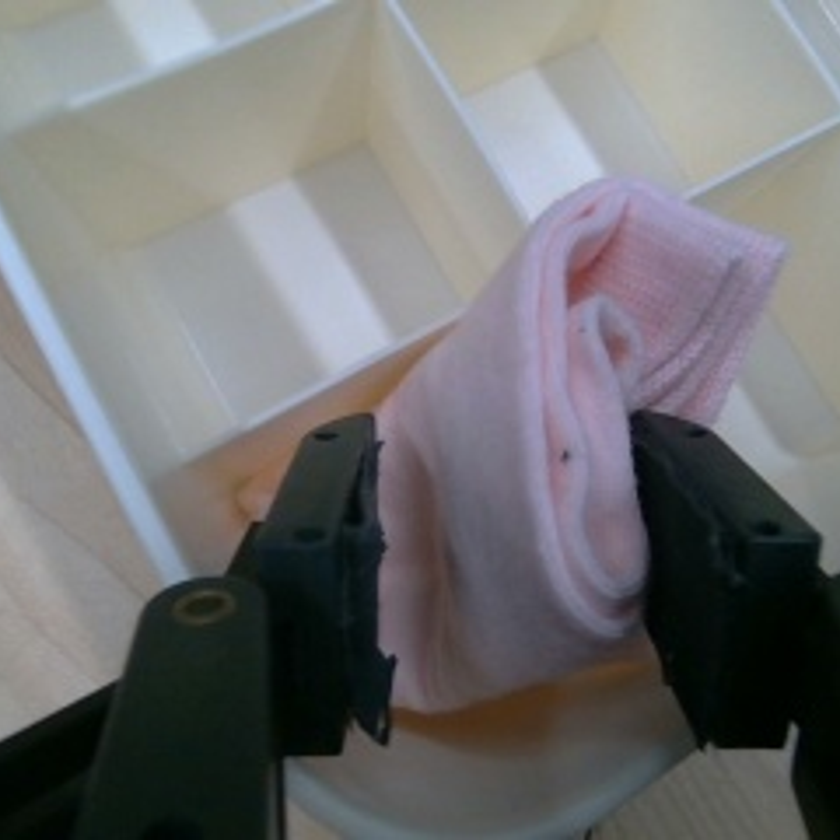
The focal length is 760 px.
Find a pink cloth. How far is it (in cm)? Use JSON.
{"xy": [540, 481], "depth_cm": 7.8}
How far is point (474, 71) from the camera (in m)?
0.17
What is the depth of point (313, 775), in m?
0.07
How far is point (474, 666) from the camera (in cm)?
9.5
